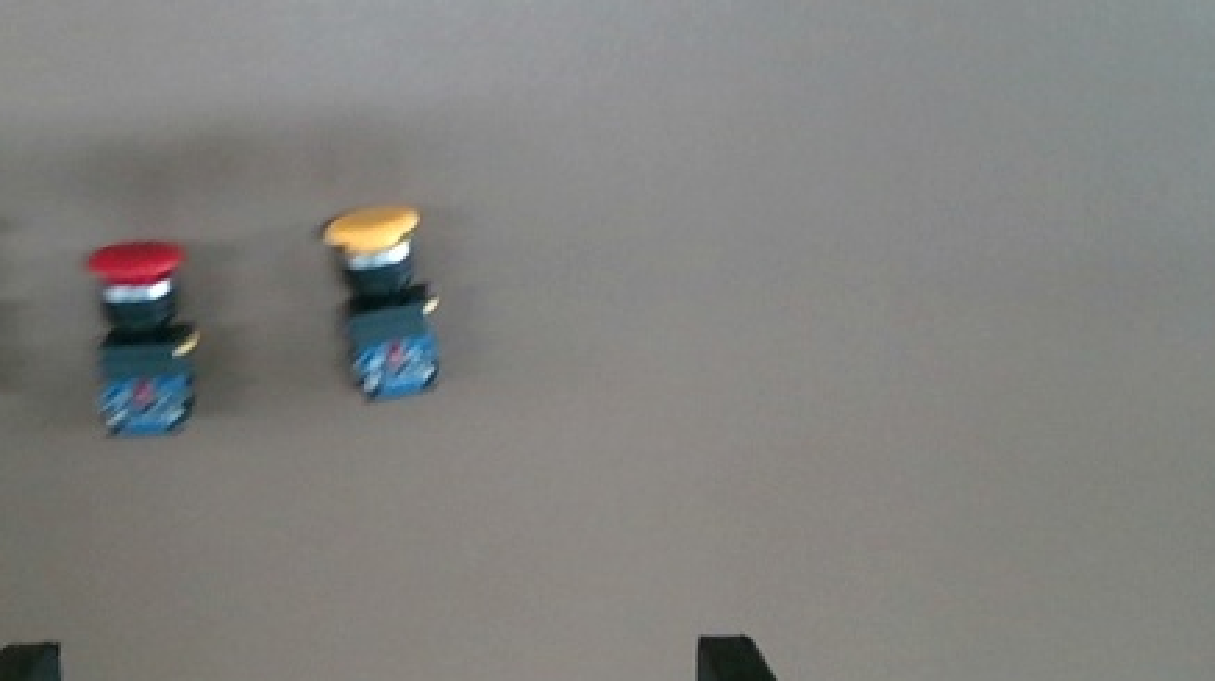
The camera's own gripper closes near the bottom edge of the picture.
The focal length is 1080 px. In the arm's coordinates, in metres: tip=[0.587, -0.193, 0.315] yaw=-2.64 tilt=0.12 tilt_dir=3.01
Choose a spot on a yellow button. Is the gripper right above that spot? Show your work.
Yellow button: pixel (379, 226)
Where the gripper would land: (348, 275)
Gap right in the image ≈ 0.014 m
Gap up in the image ≈ 0.021 m
Image right, in the arm's axes = (cos(yaw), sin(yaw)) = (cos(-2.64), sin(-2.64)) = (-0.877, -0.481)
Image up, in the arm's axes = (-sin(yaw), cos(yaw)) = (0.481, -0.877)
Move = gap right × image right + gap up × image up = 0.014 × (-0.877, -0.481) + 0.021 × (0.481, -0.877) = (-0.002, -0.025) m
Target = tip + move = (0.587, -0.193) + (-0.002, -0.025) = (0.585, -0.218) m
Distance to move = √((-0.002)² + (-0.025)²) = 0.025 m
Lined up (within 0.02 m)? 0.025 ≥ 0.02, so no
